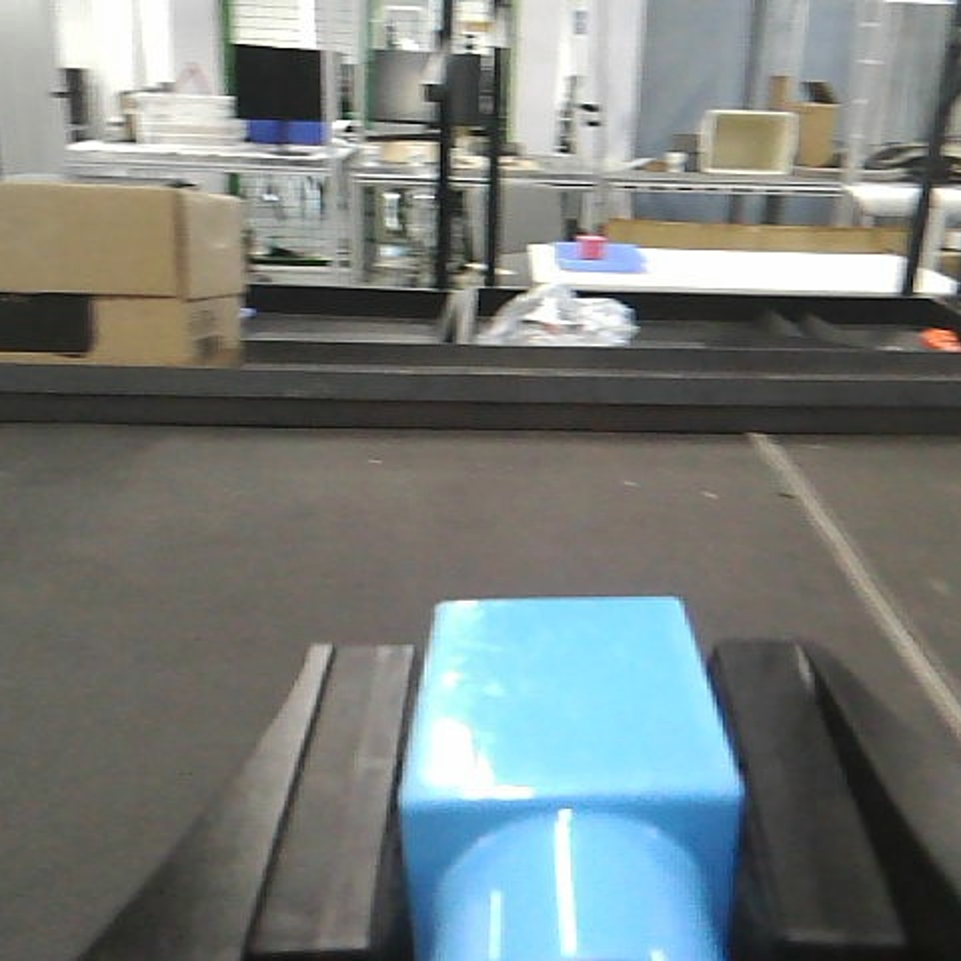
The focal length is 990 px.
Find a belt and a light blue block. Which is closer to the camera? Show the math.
Belt: at (163, 563), depth ≈ 89.4 cm
Light blue block: at (565, 701), depth ≈ 9.5 cm
Compare the depths: 9.5 < 89.4
Answer: light blue block
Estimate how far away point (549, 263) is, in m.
2.519
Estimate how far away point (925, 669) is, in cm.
78.1
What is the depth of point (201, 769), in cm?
63.9
